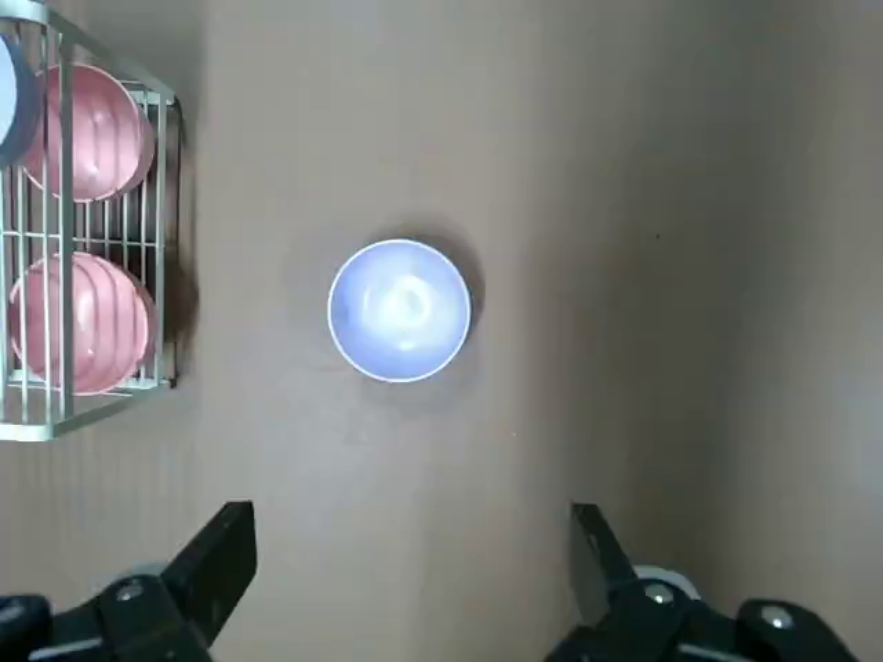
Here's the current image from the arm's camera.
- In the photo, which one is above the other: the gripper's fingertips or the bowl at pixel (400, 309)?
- the bowl at pixel (400, 309)
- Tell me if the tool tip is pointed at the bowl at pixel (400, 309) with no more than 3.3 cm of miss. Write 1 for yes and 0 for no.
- 0
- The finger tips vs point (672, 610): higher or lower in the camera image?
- higher
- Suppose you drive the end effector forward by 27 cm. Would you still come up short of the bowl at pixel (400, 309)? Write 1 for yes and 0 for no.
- 1
